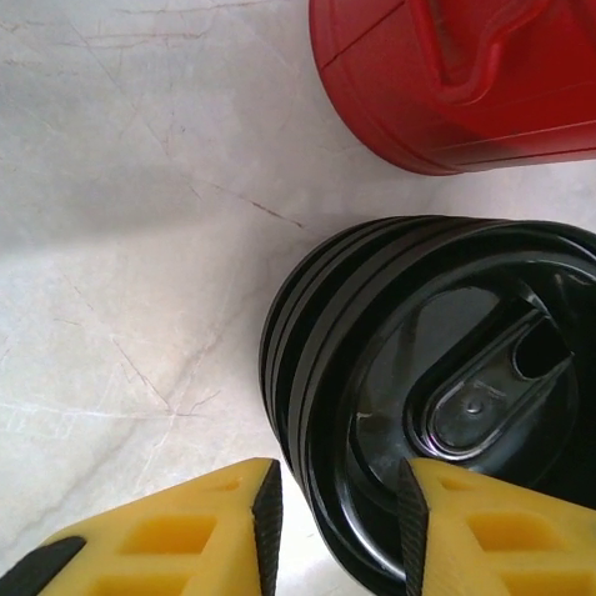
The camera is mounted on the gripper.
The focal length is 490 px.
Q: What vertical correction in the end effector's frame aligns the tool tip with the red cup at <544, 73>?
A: up by 7.0 centimeters
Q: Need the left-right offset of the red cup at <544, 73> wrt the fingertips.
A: right by 3.4 centimeters
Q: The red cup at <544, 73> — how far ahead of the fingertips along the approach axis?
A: 2.1 centimeters
